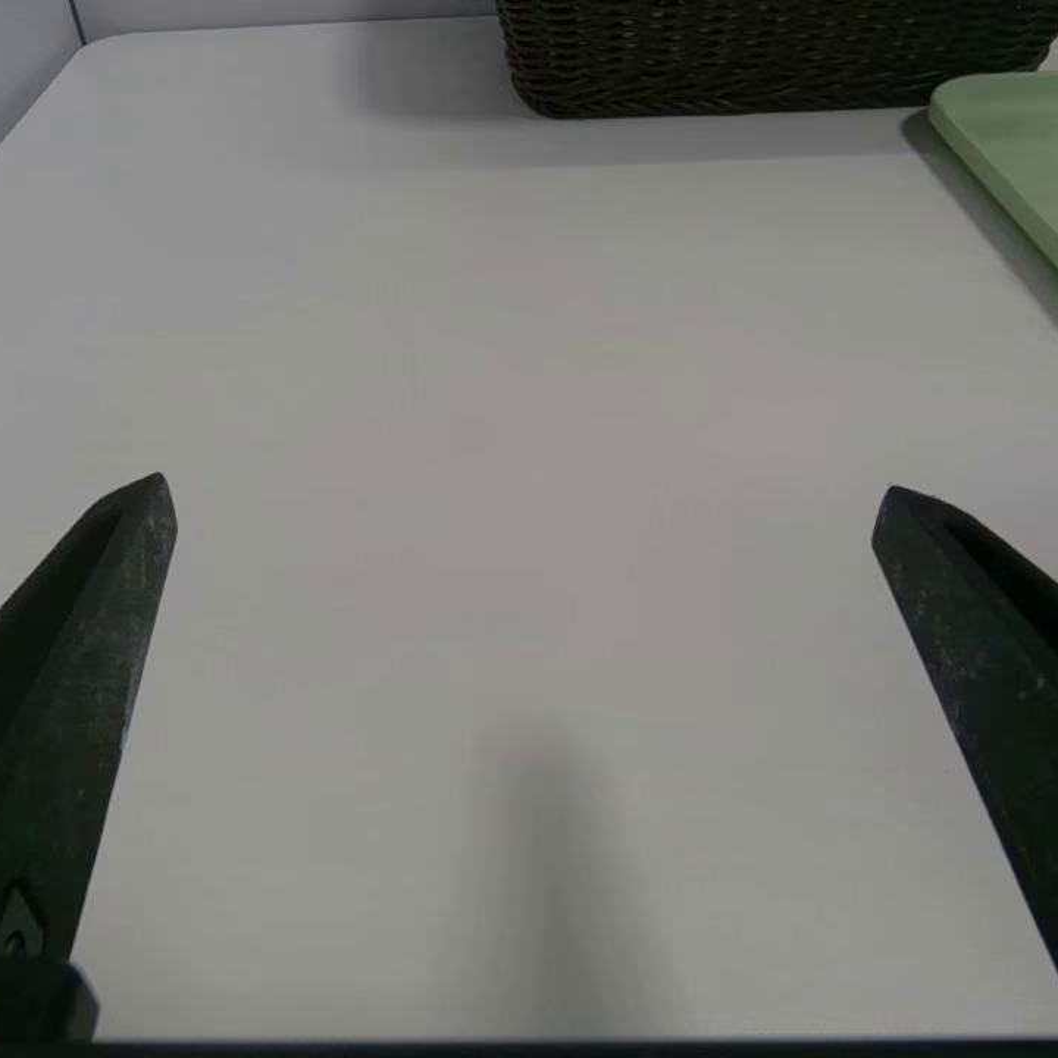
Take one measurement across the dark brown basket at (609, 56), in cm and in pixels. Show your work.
Physical span ~ 23.3 cm
Edges: (509, 58), (1041, 58)
Apparent span = 1041 - 509 = 532 px
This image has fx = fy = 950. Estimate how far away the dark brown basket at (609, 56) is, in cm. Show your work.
Distance from the camera = focal length * physical span / apparent span = 950 * 23.3 / 532 = 41.6 cm
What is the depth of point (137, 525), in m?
0.110
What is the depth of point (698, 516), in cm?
24.9
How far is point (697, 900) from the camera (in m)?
0.177
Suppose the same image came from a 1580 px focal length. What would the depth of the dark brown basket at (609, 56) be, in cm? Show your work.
Distance from the camera = focal length * physical span / apparent span = 1580 * 23.3 / 532 = 69.2 cm
